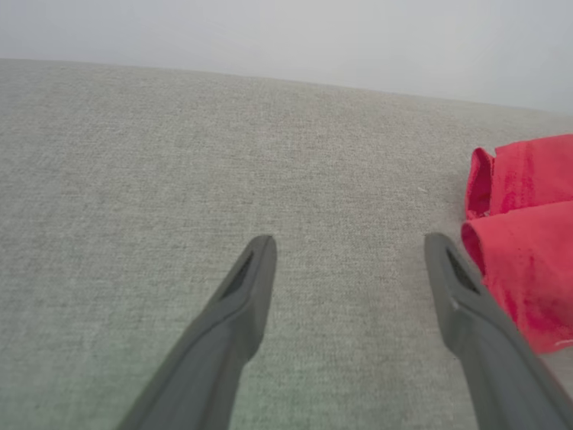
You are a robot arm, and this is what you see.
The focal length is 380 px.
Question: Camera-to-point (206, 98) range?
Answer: About 26.6 centimetres.

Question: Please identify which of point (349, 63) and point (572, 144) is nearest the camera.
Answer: Point (572, 144).

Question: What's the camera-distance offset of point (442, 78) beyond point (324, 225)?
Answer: About 29.6 centimetres.

